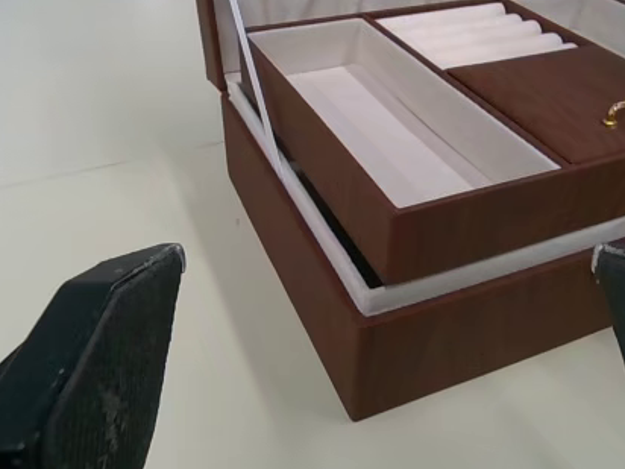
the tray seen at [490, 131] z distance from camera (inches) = 8.9
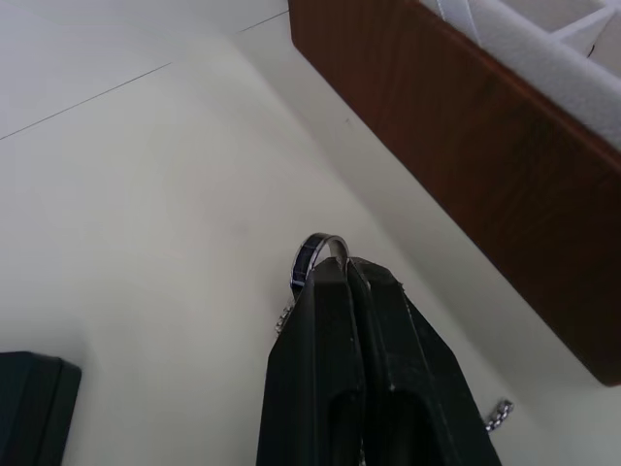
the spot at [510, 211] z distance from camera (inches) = 3.9
